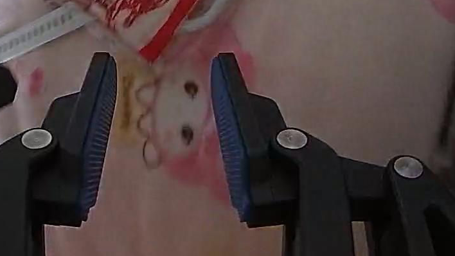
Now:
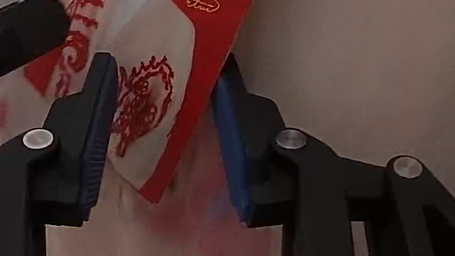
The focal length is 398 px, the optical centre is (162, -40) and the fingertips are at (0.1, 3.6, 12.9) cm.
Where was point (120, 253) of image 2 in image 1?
[132, 192]
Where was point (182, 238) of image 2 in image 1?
[193, 177]
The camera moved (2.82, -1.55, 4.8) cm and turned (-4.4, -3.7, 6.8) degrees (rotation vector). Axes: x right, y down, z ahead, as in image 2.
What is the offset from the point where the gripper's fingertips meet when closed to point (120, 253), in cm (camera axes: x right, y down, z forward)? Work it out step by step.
Same point in image 1: (132, 192)
Lens distortion: too large to triangulate
Depth ≈ 12.4 cm
Right of the camera ≈ -1.7 cm
Down from the camera ≈ 11.4 cm
From the fingertips = (right, down, depth) − fingertips = (-1.7, 11.4, 12.4) − (0.1, 3.6, 12.9) = (-1.8, 7.8, -0.5) cm
Between the fingers? no
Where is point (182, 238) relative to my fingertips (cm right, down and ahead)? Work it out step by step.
Same point in image 1: (193, 177)
Lens distortion: too large to triangulate
Depth ≈ 11.6 cm
Right of the camera ≈ 0.7 cm
Down from the camera ≈ 9.8 cm
From the fingertips = (right, down, depth) − fingertips = (0.7, 9.8, 11.6) − (0.1, 3.6, 12.9) = (0.6, 6.2, -1.3) cm
Between the fingers? no
